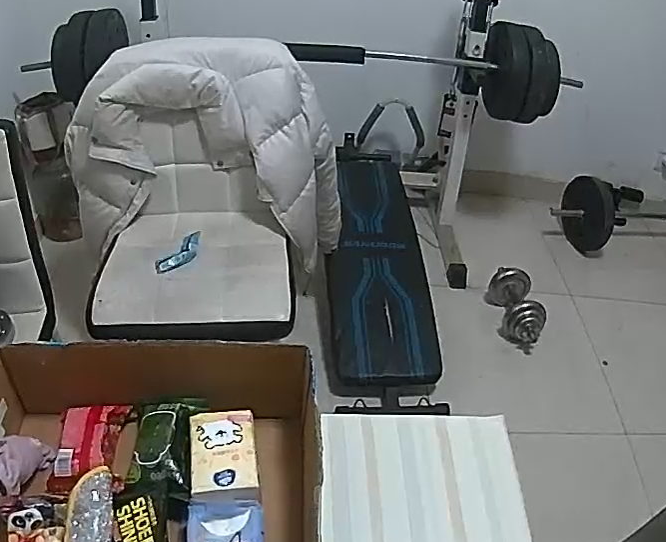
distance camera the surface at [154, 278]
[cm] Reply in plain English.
The camera sees the surface at [154, 278] at a depth of 122.9 centimeters.

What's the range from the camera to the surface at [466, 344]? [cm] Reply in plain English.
The camera is separated from the surface at [466, 344] by 170.2 centimeters.

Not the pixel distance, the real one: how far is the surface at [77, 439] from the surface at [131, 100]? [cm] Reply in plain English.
The surface at [77, 439] and the surface at [131, 100] sit about 88.3 centimeters from each other.

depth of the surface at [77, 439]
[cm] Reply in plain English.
Along the camera's viewing axis, the surface at [77, 439] is 54.3 centimeters out.

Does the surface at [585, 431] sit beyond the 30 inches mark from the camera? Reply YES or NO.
YES.

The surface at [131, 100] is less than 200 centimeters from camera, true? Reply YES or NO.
YES.

